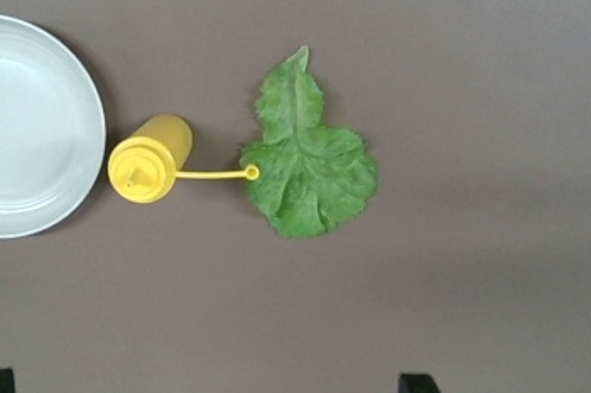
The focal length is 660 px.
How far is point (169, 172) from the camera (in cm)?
45.0
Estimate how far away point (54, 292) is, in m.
0.623
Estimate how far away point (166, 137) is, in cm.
49.4
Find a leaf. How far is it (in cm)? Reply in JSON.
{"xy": [316, 181], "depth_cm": 59.2}
